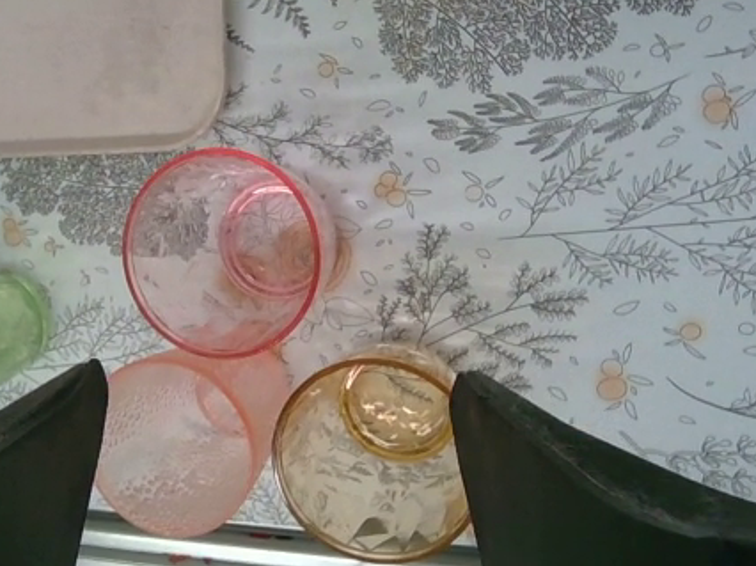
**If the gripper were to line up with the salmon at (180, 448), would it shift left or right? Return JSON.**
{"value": "left"}

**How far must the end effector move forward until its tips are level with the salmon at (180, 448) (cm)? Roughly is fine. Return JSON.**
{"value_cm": 5}

